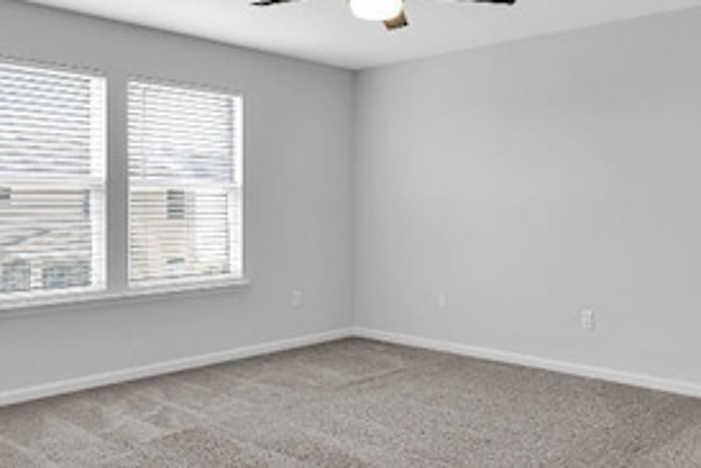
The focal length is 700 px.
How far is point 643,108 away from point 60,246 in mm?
4123

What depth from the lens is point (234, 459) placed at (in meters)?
3.69

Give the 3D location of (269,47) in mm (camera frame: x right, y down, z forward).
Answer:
(-631, -1553, 5841)

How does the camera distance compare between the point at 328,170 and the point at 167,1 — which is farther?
the point at 328,170

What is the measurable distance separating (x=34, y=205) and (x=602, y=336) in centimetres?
400

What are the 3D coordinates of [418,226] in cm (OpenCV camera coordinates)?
(64, -8, 623)

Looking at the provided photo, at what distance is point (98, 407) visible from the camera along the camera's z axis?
4.69 m

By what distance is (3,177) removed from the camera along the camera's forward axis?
4.77 meters

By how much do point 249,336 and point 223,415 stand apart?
5.43 feet

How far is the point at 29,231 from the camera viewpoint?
16.1 ft

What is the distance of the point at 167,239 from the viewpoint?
5646 millimetres

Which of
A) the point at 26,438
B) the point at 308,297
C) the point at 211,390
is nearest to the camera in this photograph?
the point at 26,438

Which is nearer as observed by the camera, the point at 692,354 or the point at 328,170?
the point at 692,354

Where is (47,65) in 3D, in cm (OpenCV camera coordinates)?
(-197, -114, 491)

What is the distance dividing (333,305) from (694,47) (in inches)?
153

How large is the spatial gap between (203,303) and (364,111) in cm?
233

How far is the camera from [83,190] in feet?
16.9

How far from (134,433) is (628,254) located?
3345 mm

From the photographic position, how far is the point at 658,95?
4.56m

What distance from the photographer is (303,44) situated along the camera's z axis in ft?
18.6

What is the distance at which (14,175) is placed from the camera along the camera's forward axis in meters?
4.81

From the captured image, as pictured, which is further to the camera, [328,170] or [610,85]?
[328,170]

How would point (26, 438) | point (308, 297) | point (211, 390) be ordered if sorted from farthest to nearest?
point (308, 297) → point (211, 390) → point (26, 438)
